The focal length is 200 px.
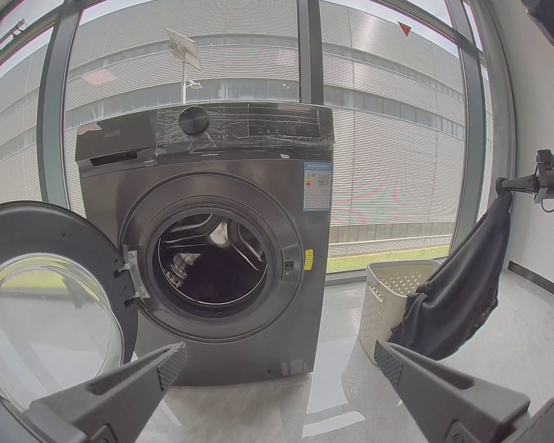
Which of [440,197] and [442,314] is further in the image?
[440,197]

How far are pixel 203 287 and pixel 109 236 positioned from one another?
0.29m

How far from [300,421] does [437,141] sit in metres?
1.83

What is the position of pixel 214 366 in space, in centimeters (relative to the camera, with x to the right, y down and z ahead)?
(-20.0, 45.2, 52.1)

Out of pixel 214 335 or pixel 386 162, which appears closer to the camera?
pixel 214 335

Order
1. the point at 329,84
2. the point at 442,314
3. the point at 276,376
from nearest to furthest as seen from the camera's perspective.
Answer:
the point at 442,314 < the point at 276,376 < the point at 329,84

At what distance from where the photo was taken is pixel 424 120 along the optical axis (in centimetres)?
115.1

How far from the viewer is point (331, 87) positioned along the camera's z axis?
3.278ft

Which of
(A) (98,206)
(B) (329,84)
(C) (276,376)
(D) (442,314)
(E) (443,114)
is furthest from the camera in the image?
(E) (443,114)

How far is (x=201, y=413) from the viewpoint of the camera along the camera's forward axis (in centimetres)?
44.4

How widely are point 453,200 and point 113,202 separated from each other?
6.932ft

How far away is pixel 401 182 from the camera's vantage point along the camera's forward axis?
1.23 meters

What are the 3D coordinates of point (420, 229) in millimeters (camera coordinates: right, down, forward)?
(1119, 41, 1372)

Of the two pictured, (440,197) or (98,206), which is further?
(440,197)

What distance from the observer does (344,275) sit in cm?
126.6

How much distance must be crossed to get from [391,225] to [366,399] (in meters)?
1.11

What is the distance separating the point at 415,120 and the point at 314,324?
1.43 m

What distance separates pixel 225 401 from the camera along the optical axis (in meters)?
0.50

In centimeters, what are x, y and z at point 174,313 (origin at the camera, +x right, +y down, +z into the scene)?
(-27.5, 23.8, 46.4)

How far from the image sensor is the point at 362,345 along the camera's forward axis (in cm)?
73.1

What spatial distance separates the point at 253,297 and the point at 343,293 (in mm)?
797

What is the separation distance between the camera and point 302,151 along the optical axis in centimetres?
42.4

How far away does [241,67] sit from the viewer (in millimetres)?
927
